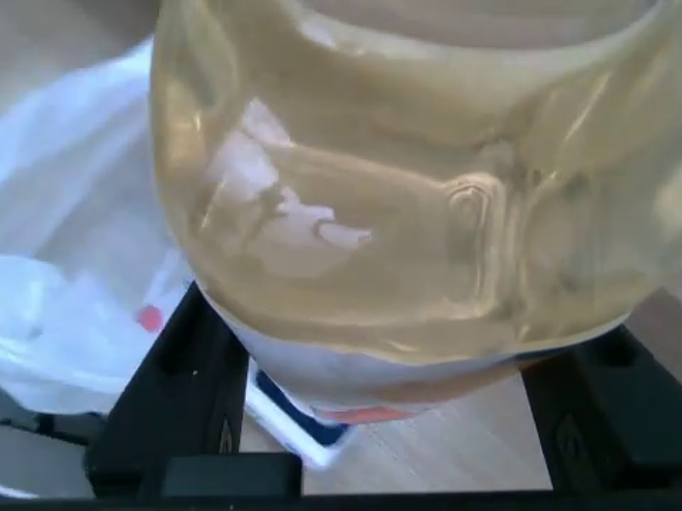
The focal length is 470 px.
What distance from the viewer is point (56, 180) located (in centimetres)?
33.4

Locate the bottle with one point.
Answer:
(449, 185)

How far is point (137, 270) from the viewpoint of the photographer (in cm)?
37.9

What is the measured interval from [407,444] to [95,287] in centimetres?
28.1

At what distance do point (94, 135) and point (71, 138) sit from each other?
1.6 centimetres

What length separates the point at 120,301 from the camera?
1.213 feet

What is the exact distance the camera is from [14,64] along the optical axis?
0.42 meters

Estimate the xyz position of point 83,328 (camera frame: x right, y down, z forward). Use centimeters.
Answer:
(-19.5, 5.5, 34.5)

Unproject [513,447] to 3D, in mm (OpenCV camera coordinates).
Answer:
(146, 163, 394)

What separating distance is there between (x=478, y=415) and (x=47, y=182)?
0.39 metres

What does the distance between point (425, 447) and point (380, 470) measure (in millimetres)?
42

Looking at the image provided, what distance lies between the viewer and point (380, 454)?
14.72 inches

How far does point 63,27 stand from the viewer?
0.45m

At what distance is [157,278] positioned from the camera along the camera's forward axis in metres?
0.38

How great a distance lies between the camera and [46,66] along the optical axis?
0.43 m
